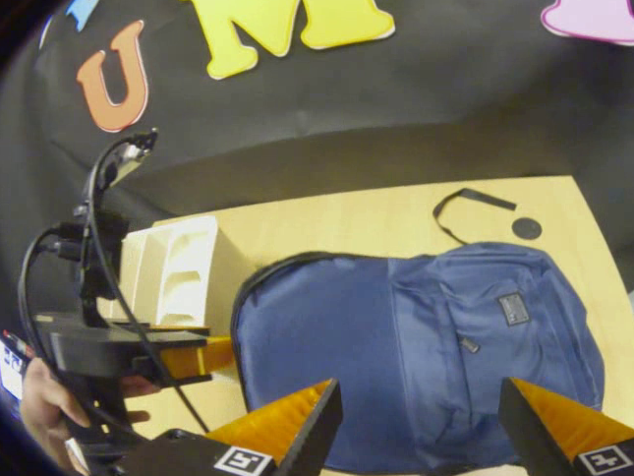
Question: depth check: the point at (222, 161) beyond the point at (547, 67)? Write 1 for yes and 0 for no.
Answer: 1

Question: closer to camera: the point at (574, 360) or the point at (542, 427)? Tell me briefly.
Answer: That's the point at (542, 427).

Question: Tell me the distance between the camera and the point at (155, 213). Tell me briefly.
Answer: Roughly 33.7 in from the viewpoint.

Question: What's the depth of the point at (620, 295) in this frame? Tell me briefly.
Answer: About 12.1 in from the camera.

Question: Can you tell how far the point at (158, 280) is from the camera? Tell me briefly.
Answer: It's roughly 19.6 in from the lens.

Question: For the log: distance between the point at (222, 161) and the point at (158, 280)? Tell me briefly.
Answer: Somewhere around 12.3 in.

